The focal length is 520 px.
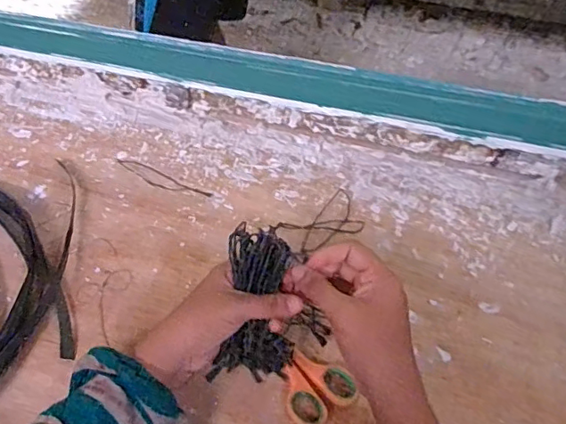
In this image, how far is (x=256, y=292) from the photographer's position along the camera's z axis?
0.432 metres

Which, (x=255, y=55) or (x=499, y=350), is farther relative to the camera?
(x=255, y=55)

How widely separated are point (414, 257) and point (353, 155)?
0.514 feet

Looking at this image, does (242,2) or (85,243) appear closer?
(85,243)

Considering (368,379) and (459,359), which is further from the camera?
(459,359)

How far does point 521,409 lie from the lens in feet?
1.676

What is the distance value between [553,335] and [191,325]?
349mm

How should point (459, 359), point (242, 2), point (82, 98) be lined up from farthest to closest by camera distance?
point (242, 2)
point (82, 98)
point (459, 359)

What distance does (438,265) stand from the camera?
0.597 metres

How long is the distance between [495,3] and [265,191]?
6.950 ft

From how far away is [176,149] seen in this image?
652 mm

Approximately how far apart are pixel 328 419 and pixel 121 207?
303 mm

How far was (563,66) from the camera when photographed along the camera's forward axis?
2.377m

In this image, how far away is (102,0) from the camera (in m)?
2.512

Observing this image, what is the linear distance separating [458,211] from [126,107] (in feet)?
1.411

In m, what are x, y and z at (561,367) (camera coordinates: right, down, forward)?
(0.237, 0.136, 0.544)

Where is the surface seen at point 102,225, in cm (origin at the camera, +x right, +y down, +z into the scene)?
(-20.1, 1.6, 55.4)

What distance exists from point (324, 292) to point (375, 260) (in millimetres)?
46

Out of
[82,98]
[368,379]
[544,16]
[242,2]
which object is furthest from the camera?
[544,16]

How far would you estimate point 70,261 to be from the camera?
1.697ft

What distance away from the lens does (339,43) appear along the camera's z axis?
94.78 inches

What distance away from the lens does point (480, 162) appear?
691 mm

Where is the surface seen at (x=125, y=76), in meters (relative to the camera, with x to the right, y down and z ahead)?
(-0.217, -0.187, 0.678)
